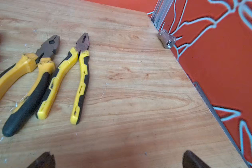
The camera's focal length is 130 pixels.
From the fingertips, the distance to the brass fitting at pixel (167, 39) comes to 32.2cm.
